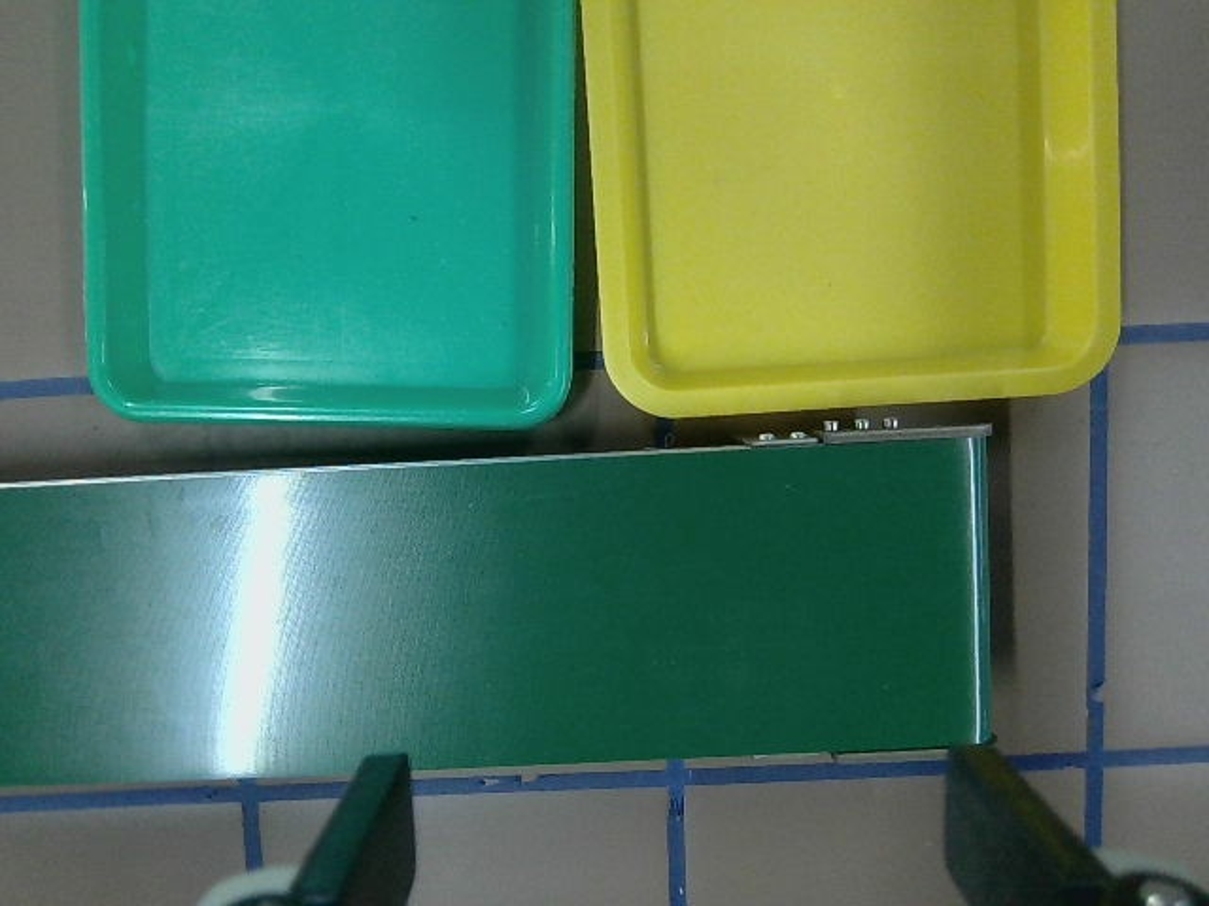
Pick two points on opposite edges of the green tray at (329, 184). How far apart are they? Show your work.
Real size ≈ 25.1 cm
Opposite edges: (85, 213), (571, 213)
Size in pixels = 571 − 85 = 486 px
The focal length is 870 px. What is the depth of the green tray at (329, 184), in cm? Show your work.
Distance from the camera = focal length × real size ÷ size in pixels = 870 × 25.1 ÷ 486 = 44.9 cm
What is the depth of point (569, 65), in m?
0.442
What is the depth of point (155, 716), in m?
0.426
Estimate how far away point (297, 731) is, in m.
0.426
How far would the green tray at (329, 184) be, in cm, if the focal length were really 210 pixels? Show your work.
Distance from the camera = focal length × real size ÷ size in pixels = 210 × 25.1 ÷ 486 = 10.8 cm
